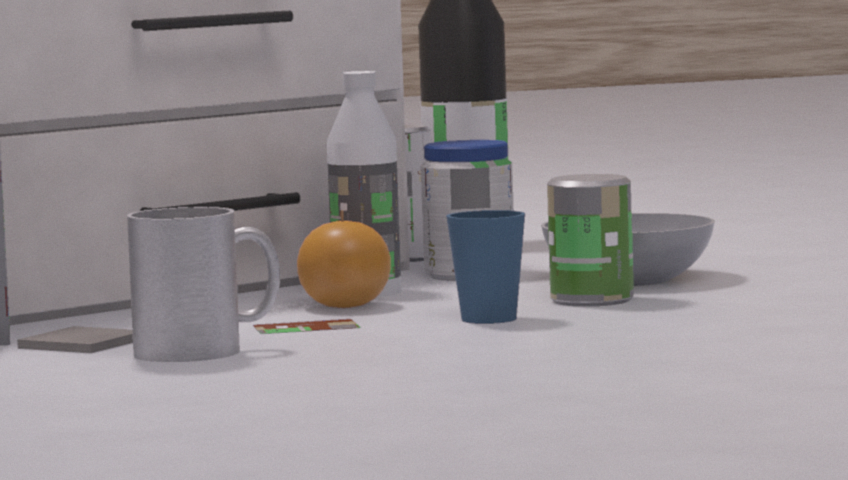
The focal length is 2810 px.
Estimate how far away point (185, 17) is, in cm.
250.7
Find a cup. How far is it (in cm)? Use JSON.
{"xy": [487, 263], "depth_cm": 236.7}
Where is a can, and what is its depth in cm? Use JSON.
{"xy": [590, 240], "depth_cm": 244.9}
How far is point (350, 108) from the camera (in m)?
2.559
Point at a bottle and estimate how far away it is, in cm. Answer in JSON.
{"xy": [365, 168], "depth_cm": 254.9}
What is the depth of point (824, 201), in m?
3.228
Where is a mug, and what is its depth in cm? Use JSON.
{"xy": [190, 283], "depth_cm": 222.6}
